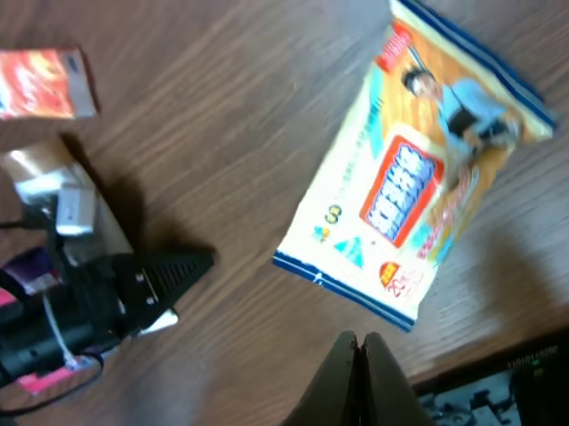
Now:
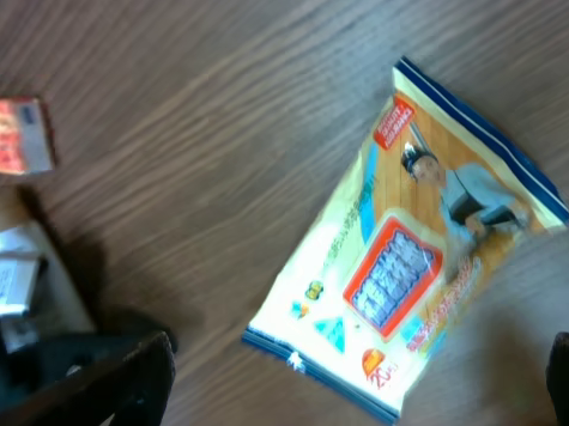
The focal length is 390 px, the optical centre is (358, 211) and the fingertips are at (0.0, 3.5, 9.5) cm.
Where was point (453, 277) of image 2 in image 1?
[454, 184]
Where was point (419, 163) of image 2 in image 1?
[418, 81]
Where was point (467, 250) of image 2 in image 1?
[466, 161]
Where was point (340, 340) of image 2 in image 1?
[359, 258]
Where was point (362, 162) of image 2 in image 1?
[368, 86]
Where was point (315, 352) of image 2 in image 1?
[337, 272]
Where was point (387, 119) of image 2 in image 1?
[387, 44]
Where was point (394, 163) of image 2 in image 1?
[396, 83]
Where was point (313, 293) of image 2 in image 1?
[332, 217]
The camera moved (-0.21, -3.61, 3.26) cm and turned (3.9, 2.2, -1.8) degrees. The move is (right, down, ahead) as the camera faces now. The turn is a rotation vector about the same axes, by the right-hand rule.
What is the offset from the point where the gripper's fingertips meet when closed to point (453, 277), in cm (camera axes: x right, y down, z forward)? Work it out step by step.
Same point in image 1: (454, 184)
Lens distortion: small
Without the rotation = (454, 184) rotated by (-3.9, -2.2, 1.8) degrees = (438, 213)
Parallax in y = 213 - 277 = -64 px
Pixels from centre = 213 - 211 = 2 px
Depth = (focal length * move down - pixels from centre * move ahead) / parallax = (390 * (-3.61) - 2 * 3.26) / (-64) = (-1407.9 - 6.52) / (-64) = -1414.42 / (-64) = 22.1 cm
Right of the camera = (x - centre x) * depth / focal length = (453 - 358) * 22.1 / 390 = 5.4 cm
Down from the camera = (y - centre y) * depth / focal length = (277 - 211) * 22.1 / 390 = 3.7 cm
From the fingertips = (right, down, depth) - fingertips = (5.4, 3.7, 22.1) - (0.0, 3.5, 9.5) = (5.4, 0.2, 12.6) cm
Between the fingers? no
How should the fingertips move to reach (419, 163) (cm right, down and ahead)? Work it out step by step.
Same point in image 1: (418, 81)
Lens distortion: small
Without the rotation = (418, 81) rotated by (-3.9, -2.2, 1.8) degrees = (405, 112)
Parallax in y = 112 - 163 = -51 px
Pixels from centre = 112 - 211 = -99 px
Depth = (focal length * move down - pixels from centre * move ahead) / parallax = (390 * (-3.61) - (-99) * 3.26) / (-51) = (-1407.9 - (-322.74)) / (-51) = -1085.16 / (-51) = 21.3 cm
Right of the camera = (x - centre x) * depth / focal length = (419 - 358) * 21.3 / 390 = 3.3 cm
Down from the camera = (y - centre y) * depth / focal length = (163 - 211) * 21.3 / 390 = -2.6 cm
From the fingertips = (right, down, depth) - fingertips = (3.3, -2.6, 21.3) - (0.0, 3.5, 9.5) = (3.3, -6.1, 11.8) cm
Between the fingers? no
